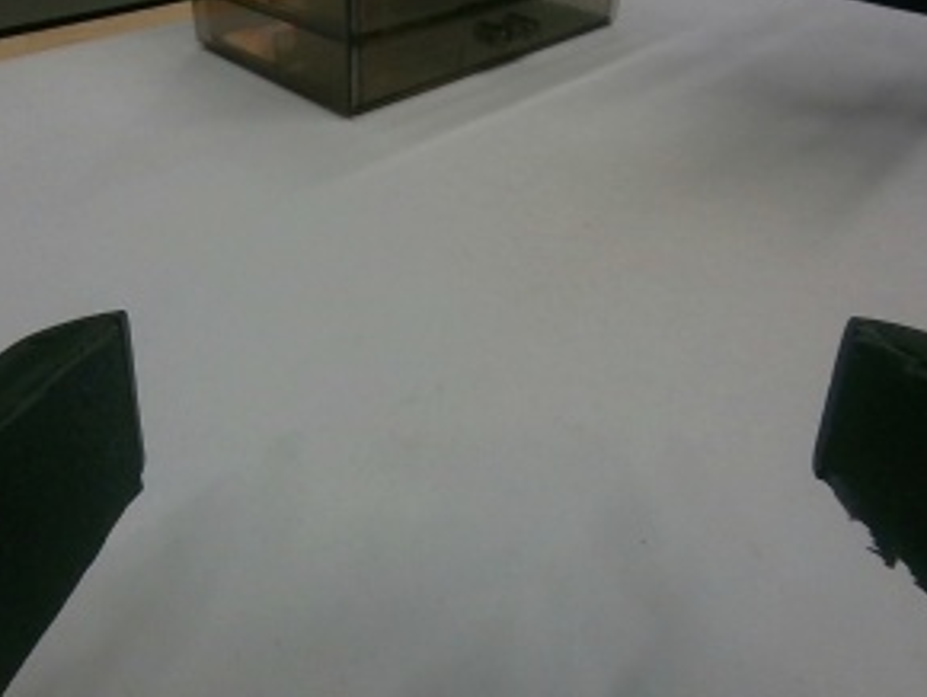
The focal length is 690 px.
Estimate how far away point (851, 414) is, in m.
0.081
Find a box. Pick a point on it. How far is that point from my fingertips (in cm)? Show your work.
Where the fingertips would meet: at (475, 353), depth ~ 11.2 cm
Box: at (407, 11), depth ~ 32.4 cm
Ahead = object depth - fingertip depth = 32.4 - 11.2 = 21.2 cm
Right of the fingertips ~ -1.1 cm
Down from the fingertips ~ -14.8 cm
Straight-line distance = sqrt(ahead**2 + right**2 + down**2) = sqrt(21.2**2 + (-1.1)**2 + (-14.8)**2) = 25.9 cm
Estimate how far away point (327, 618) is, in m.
0.145
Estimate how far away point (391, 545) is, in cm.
15.8
